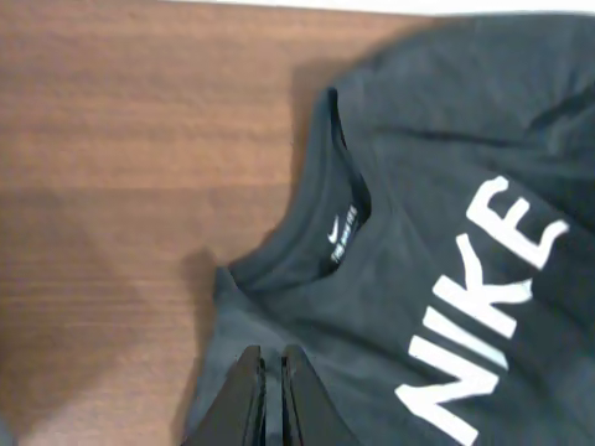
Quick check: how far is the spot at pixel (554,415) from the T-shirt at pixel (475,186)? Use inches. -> 8.2 in.
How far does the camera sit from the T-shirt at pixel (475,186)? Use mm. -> 347 mm.
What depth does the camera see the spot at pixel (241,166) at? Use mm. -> 310 mm.
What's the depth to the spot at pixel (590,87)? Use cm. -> 37.1 cm.
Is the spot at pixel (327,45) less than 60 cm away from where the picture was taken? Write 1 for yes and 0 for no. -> 1
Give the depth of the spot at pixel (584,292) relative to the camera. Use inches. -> 14.3 in.
